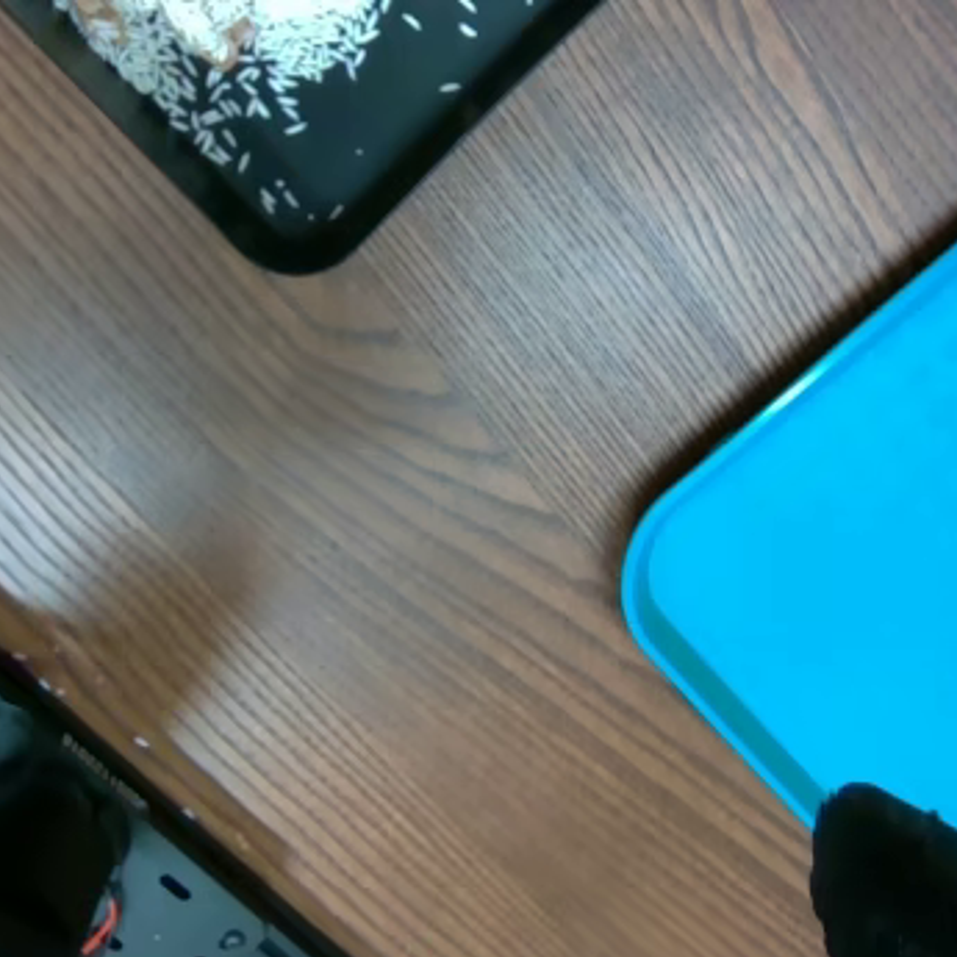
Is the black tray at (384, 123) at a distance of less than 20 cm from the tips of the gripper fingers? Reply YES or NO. NO
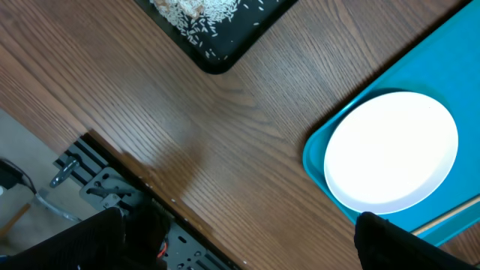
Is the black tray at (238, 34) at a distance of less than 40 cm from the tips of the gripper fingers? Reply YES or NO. YES
